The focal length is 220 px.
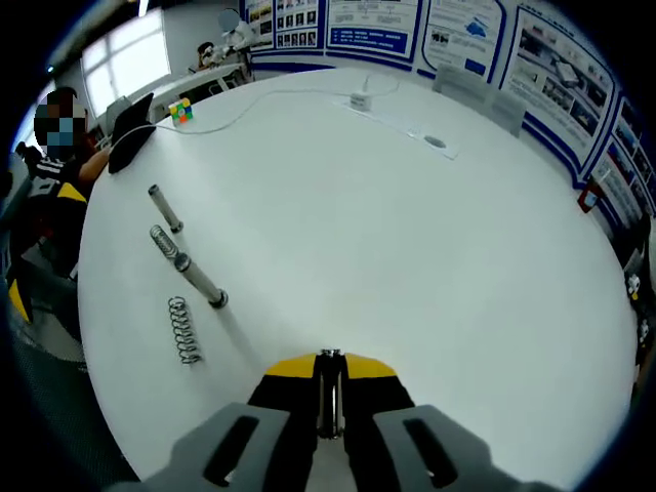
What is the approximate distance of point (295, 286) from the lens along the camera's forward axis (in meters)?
0.159

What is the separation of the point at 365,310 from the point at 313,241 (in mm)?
72

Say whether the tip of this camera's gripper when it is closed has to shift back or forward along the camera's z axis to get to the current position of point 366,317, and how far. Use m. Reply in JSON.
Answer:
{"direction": "forward", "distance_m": 0.023}

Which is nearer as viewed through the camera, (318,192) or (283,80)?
(318,192)

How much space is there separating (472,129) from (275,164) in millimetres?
508

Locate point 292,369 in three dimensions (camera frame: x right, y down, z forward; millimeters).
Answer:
(-17, 50, 82)

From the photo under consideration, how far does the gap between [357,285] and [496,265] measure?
153 millimetres

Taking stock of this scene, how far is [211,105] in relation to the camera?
1.402 feet

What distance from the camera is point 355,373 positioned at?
8.1cm

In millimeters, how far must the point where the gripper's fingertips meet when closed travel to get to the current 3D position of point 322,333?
20

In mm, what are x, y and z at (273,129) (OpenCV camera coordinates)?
(-95, -201, 302)

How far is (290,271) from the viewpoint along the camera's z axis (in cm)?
16.6

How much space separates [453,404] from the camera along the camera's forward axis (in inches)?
4.33

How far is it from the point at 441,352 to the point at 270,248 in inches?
6.28

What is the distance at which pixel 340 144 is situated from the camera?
277 millimetres

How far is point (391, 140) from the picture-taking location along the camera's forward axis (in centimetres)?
29.4

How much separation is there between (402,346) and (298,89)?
0.617 metres

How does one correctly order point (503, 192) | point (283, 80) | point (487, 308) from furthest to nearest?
point (283, 80), point (503, 192), point (487, 308)

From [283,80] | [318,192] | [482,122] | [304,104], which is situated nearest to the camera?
[318,192]

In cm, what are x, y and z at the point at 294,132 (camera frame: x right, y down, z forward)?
(-5.7, -18.6, 29.4)

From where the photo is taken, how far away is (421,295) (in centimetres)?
15.9

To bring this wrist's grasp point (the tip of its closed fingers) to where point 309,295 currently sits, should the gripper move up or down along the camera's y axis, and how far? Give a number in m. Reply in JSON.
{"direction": "up", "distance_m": 0.030}

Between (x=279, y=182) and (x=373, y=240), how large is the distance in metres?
0.121

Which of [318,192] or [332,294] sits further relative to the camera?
[318,192]

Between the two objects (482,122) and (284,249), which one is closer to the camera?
(284,249)

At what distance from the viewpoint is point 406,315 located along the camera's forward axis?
15.0 cm

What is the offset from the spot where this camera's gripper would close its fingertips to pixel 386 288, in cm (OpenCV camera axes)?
(3.8, -3.4, 3.6)
